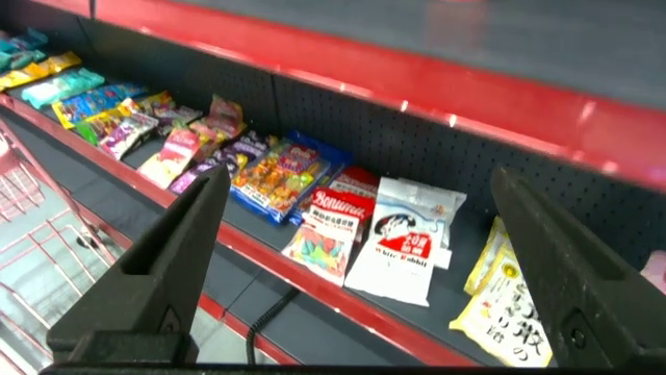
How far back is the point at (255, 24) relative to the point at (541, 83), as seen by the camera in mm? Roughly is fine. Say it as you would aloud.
Ninety-seven millimetres.

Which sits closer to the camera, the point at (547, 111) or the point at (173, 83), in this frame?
The point at (547, 111).

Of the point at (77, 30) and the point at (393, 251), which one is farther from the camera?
The point at (77, 30).

